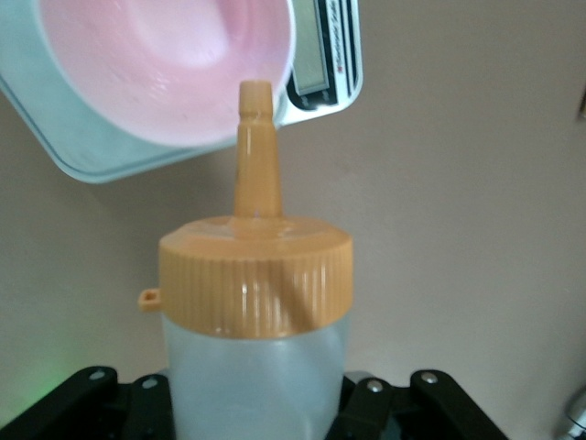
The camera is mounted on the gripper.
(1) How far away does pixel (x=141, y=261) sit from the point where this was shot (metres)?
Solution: About 0.315 m
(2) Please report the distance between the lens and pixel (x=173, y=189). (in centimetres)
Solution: About 27.8 cm
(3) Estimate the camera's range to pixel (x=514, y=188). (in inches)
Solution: About 13.7 in
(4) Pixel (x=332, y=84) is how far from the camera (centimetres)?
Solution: About 23.2 cm
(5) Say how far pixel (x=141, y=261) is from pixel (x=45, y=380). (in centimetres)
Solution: About 21.4 cm
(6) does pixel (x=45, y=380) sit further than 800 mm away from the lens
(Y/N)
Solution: N
